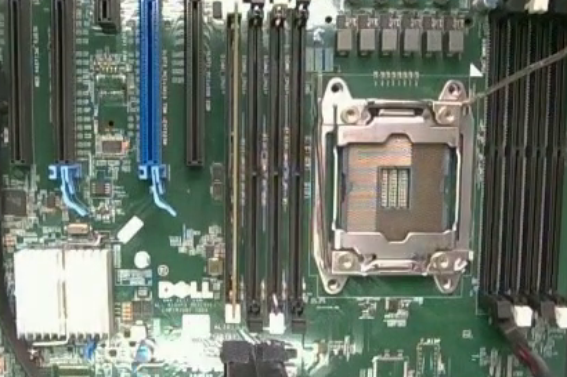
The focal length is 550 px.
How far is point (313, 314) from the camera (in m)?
0.269
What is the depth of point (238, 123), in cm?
25.9
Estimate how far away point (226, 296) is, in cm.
26.4
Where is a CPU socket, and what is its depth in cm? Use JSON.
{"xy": [392, 180], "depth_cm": 26.1}
